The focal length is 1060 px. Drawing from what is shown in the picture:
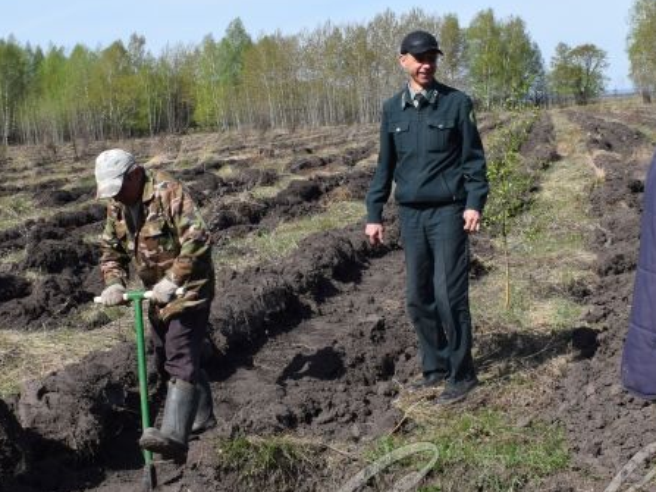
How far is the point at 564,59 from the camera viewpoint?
21.1 metres

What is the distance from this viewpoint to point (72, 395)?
6469mm

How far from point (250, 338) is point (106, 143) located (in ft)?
173

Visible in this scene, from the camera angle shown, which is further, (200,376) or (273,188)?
(273,188)

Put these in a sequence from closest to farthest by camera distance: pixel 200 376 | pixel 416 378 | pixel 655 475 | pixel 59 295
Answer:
pixel 655 475 → pixel 200 376 → pixel 416 378 → pixel 59 295

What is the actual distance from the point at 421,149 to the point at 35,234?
9788 mm

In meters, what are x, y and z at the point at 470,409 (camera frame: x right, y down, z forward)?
(0.85, 0.97, 6.38)

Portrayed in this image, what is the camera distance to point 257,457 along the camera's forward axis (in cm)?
530

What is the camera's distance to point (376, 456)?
5.62 meters

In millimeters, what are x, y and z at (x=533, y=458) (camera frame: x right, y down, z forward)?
(1036, 1073, 5407)

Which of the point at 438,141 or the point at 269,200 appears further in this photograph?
the point at 269,200

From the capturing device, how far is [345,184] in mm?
19179

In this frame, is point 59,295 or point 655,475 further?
point 59,295

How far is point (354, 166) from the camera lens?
2514 centimetres

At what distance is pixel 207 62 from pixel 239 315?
2819 inches

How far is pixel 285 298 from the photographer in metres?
9.43

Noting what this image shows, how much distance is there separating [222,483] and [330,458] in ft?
2.25

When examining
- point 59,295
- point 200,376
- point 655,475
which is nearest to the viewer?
point 655,475

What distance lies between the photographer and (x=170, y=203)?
18.3ft

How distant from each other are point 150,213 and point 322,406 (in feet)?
6.05

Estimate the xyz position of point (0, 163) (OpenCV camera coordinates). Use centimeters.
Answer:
(-1234, -310, 3948)

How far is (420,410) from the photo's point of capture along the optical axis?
21.2ft

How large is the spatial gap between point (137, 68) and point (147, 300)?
71098mm
